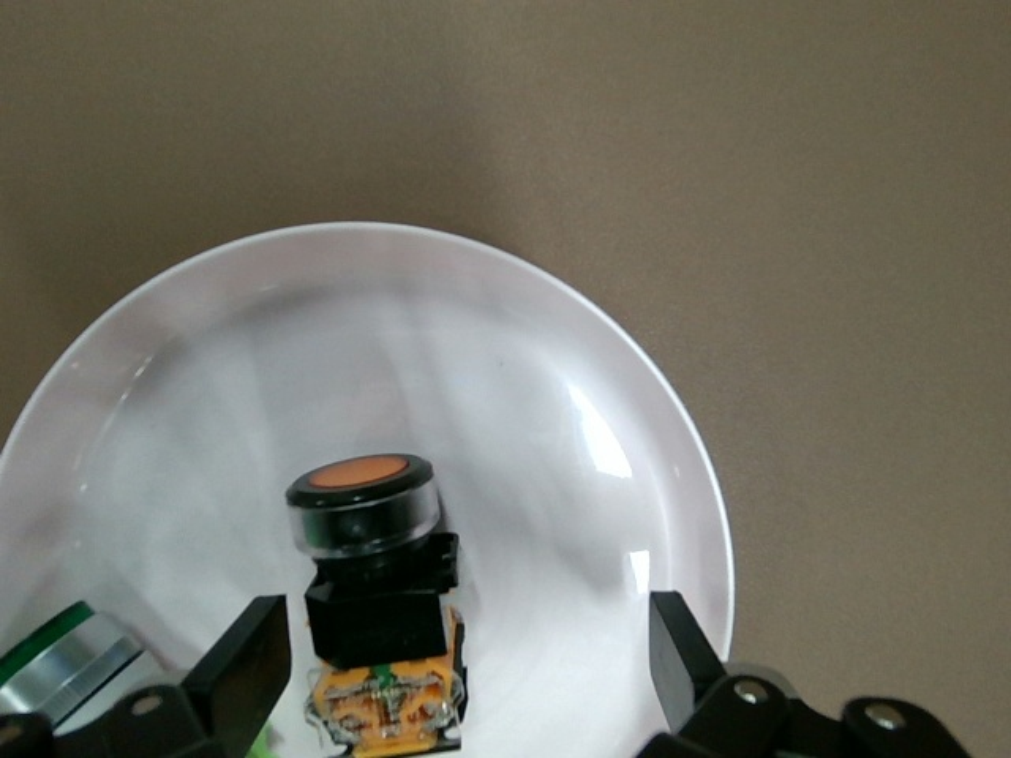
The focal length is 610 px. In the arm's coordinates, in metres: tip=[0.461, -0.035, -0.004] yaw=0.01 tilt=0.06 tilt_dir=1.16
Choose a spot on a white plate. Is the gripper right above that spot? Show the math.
White plate: at (289, 351)
Where the gripper would land: (469, 603)
Gap right in the picture: about -0.044 m
Gap up in the picture: about 0.067 m
Picture right, in the arm's axes = (cos(yaw), sin(yaw)) = (cos(0.01), sin(0.01)) = (1.000, 0.010)
Picture up, in the arm's axes = (-sin(yaw), cos(yaw)) = (-0.010, 1.000)
Move = gap right * picture right + gap up * picture up = -0.044 * (1.000, 0.010) + 0.067 * (-0.010, 1.000) = (-0.045, 0.067) m
New position = tip + move = (0.461, -0.035) + (-0.045, 0.067) = (0.416, 0.032) m
Distance to move = sqrt((-0.045)^2 + 0.067^2) = 0.081 m
Lined up (within 0.02 m)? 0.081 >= 0.02, so no
